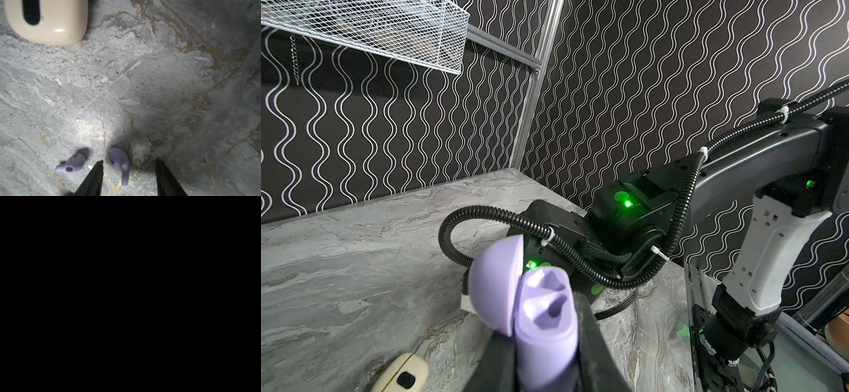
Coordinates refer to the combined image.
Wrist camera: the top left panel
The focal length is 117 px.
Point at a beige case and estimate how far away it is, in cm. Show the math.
Pixel: (46, 21)
Endpoints: (8, 22), (87, 22)
Span in the image = 87 - 8 = 79 px
True span ≈ 5.1 cm
Depth = focal length · true span / span in the image = 117 · 5.1 / 79 = 7.6 cm
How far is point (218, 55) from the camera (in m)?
0.078
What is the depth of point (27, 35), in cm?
7.6
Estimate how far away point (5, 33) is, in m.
0.099
